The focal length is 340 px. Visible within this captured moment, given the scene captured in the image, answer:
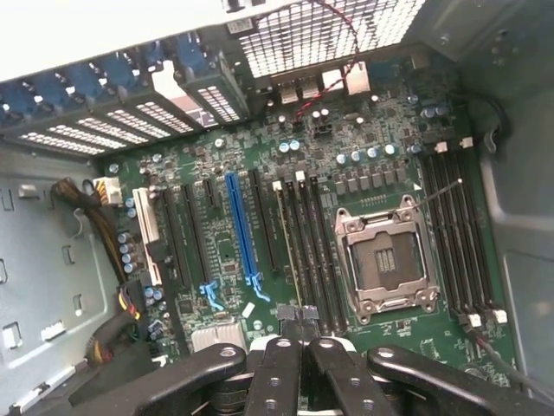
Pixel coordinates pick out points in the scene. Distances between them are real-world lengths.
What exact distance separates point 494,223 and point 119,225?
0.333m

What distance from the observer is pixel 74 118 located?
210 millimetres

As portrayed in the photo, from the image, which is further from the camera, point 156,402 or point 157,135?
point 157,135

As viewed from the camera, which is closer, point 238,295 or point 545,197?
point 545,197

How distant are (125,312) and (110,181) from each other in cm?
11.5

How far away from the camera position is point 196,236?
301 mm

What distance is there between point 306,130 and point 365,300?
0.157 m

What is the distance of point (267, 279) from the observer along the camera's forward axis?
12.08 inches

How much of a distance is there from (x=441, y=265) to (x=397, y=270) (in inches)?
1.49

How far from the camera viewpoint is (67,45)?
157mm

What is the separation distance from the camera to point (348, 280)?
0.298 metres

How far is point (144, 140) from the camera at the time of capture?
0.295 m

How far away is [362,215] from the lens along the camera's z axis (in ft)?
0.962

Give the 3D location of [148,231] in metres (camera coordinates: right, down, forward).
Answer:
(-0.112, 0.017, 0.299)

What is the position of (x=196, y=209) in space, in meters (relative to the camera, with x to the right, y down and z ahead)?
(-0.072, -0.003, 0.306)

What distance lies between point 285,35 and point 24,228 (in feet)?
0.690

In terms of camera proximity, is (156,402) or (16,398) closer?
(156,402)

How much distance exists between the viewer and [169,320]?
12.42 inches

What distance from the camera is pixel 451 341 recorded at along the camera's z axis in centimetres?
29.6

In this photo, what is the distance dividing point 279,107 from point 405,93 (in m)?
0.110

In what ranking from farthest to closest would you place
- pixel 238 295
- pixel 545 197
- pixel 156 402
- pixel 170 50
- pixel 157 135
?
1. pixel 238 295
2. pixel 157 135
3. pixel 545 197
4. pixel 170 50
5. pixel 156 402

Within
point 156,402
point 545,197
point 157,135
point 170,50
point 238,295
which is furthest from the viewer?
point 238,295

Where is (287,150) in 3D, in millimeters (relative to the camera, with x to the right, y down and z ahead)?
(10, -53, 293)
